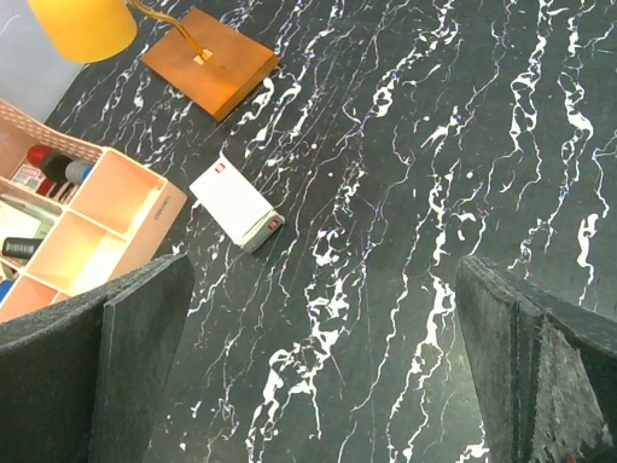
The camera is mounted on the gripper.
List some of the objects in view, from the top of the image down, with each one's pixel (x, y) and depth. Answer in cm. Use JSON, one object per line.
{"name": "white small box", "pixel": [28, 175], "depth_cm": 68.7}
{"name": "white small box", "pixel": [240, 210], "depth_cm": 51.3}

